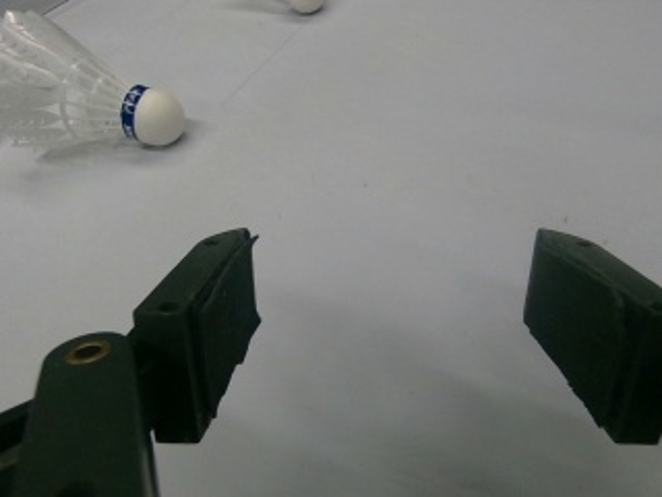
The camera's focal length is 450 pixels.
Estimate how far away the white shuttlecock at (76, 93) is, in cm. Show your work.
Actual size ≈ 5.0 cm
Edge pixels: (43, 148), (98, 58)
Apparent size = √((98 - 43)² + (148 - 58)²) = 105 px
Distance from the camera = focal length · actual size / apparent size = 450 · 5.0 / 105 = 21.4 cm
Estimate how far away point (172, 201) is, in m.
0.189
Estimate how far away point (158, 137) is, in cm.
20.7
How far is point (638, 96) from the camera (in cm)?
19.0
